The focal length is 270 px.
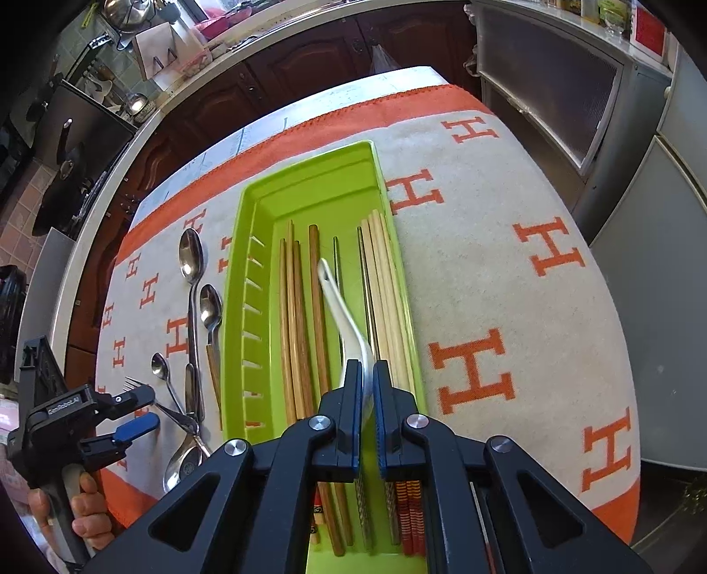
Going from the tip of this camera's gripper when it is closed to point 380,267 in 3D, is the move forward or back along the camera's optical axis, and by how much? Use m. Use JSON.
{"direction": "forward", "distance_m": 0.051}

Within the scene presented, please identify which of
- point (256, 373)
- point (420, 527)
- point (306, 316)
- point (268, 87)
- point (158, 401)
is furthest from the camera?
point (268, 87)

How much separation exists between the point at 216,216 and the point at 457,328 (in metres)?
0.287

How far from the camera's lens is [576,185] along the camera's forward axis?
0.443m

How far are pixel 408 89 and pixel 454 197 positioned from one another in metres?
0.221

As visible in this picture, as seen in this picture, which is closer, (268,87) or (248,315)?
(248,315)

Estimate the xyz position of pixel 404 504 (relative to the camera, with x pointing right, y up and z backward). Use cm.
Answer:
(2.2, -11.6, -12.5)

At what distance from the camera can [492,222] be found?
178mm

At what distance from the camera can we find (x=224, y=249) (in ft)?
0.819

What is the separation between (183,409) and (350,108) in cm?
38.7

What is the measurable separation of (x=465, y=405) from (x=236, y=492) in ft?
0.430

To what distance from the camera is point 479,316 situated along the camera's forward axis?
0.159 m

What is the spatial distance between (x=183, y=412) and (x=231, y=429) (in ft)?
0.375

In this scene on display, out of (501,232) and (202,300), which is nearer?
(501,232)

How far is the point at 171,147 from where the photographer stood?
2.077ft

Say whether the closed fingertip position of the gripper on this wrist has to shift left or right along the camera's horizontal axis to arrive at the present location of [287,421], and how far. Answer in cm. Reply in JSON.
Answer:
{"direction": "left", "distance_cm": 5.3}

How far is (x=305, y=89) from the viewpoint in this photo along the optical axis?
2.206 ft

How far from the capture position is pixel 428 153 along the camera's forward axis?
0.715ft

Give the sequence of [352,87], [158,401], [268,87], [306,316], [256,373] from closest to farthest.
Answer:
[256,373]
[306,316]
[158,401]
[352,87]
[268,87]

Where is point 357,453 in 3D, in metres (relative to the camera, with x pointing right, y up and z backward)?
(-0.002, -0.043, -0.070)

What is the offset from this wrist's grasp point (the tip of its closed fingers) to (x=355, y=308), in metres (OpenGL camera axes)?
(-0.008, 0.033, -0.053)

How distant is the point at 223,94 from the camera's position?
602 mm

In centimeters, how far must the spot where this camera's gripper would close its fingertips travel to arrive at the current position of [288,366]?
7.2

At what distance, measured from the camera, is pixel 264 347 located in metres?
0.184

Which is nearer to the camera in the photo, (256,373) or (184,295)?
(256,373)

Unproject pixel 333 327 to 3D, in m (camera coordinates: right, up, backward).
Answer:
(-0.022, -0.016, -0.184)

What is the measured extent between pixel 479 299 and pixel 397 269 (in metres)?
0.064
